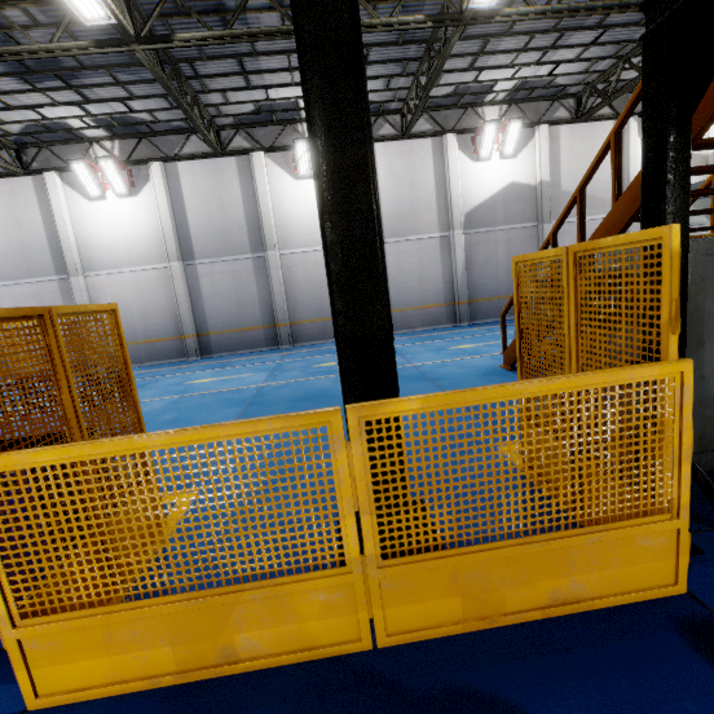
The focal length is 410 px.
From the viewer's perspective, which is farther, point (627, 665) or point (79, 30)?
point (79, 30)

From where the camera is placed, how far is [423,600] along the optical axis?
2424 millimetres

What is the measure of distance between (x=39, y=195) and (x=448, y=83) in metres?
16.4

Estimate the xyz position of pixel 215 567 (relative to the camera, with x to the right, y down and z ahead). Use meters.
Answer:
(-1.17, 1.75, 3.41)

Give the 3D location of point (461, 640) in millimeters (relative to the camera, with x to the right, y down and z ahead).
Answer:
(620, 1689, 2397)

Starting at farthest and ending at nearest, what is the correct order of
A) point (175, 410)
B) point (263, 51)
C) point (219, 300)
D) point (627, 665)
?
point (219, 300) → point (263, 51) → point (175, 410) → point (627, 665)

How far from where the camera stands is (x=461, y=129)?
692 inches

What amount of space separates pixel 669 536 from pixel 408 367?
8241mm

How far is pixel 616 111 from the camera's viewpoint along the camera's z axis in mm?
17913

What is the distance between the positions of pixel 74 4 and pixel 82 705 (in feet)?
34.3

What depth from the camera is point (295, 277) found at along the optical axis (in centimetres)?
1800

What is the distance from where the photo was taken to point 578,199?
19.6 feet

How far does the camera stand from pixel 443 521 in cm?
363

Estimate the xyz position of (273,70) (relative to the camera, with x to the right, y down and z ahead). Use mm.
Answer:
(-2606, -8975, 13333)

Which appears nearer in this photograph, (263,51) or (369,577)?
(369,577)

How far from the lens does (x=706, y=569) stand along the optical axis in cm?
268

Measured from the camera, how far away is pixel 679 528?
245 cm

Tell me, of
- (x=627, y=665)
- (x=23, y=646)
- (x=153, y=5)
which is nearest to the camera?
(x=627, y=665)

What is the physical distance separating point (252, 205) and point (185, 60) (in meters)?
5.68

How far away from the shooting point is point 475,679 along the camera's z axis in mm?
2147

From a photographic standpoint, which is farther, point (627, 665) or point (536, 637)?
point (536, 637)

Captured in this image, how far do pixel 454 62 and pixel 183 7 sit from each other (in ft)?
28.6

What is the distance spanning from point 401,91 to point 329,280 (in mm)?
15888
